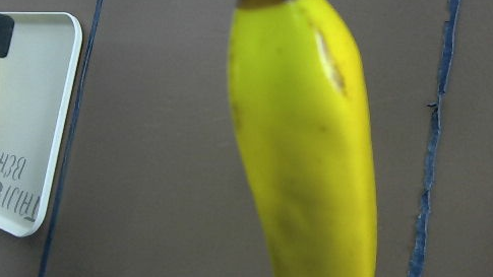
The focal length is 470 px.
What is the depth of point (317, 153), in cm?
10.4
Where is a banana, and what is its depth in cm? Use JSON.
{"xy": [296, 81], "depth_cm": 10.0}
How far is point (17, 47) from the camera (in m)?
0.622
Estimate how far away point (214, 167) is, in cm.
43.0
